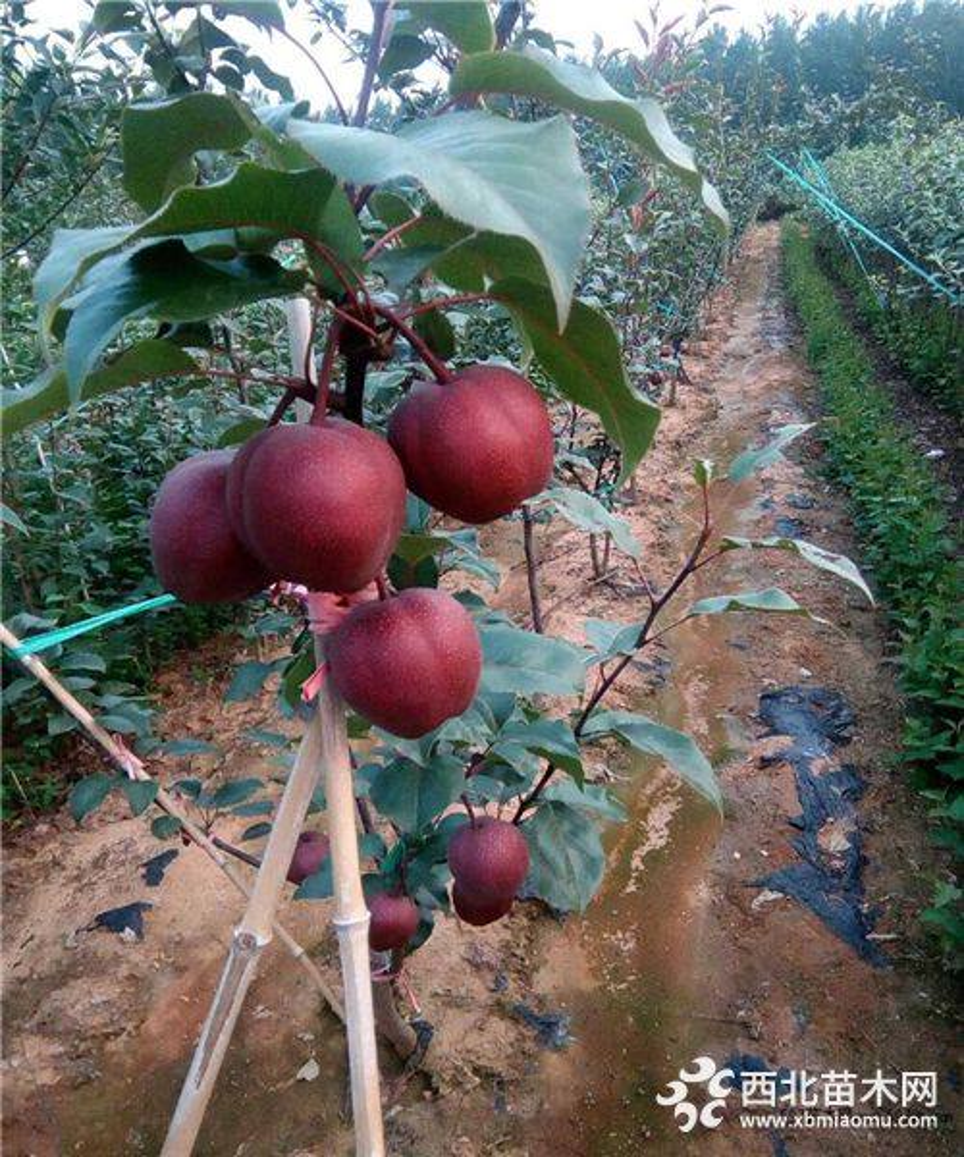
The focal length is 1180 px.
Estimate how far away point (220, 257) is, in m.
0.525
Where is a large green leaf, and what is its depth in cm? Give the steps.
Pixel: (214, 216)
Endpoints: (37, 270), (346, 197)
Apparent size = sqrt((346 - 37)^2 + (270 - 197)^2) = 318 px
Real size: about 13.1 cm
Distance = focal length * real size / apparent size = 1180 * 13.1 / 318 = 48.6 cm
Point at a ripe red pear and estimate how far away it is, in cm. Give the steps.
Pixel: (319, 502)
Endpoints: (236, 459), (394, 542)
Apparent size = sqrt((394 - 236)^2 + (542 - 459)^2) = 178 px
Real size: about 7.8 cm
Distance = focal length * real size / apparent size = 1180 * 7.8 / 178 = 51.7 cm
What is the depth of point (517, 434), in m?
0.545
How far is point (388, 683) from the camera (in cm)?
58.3
